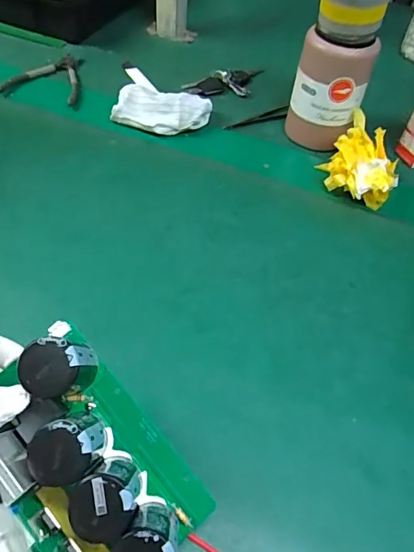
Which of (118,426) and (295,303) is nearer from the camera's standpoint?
(118,426)

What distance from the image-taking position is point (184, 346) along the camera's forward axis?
0.407 m

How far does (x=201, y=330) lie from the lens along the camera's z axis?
16.46 inches

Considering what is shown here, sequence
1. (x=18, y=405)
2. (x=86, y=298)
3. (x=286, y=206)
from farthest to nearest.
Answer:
(x=286, y=206)
(x=86, y=298)
(x=18, y=405)

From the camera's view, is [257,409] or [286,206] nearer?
[257,409]

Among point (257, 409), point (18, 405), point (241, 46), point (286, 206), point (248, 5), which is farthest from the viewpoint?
point (248, 5)

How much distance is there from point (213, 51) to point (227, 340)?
56.1 centimetres

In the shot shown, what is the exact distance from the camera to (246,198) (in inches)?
20.76

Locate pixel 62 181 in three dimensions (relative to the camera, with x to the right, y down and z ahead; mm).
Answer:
(-168, -111, 518)

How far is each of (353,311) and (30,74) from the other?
55.8cm

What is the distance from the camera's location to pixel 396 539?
1.020 feet

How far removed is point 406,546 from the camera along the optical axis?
308 mm

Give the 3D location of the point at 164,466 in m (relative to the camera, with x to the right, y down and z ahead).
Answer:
(-0.028, 0.125, 0.291)

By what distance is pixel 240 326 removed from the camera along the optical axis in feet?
1.384

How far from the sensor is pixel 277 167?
575 millimetres

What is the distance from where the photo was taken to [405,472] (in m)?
0.342

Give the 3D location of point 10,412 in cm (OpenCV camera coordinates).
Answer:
(-11.3, 7.8, 25.5)

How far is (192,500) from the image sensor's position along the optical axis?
11.29 inches

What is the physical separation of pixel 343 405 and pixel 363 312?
0.340 feet

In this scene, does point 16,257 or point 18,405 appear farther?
point 16,257

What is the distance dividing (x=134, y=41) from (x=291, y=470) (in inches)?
28.61

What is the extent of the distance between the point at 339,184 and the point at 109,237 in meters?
0.275

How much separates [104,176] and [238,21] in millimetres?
519
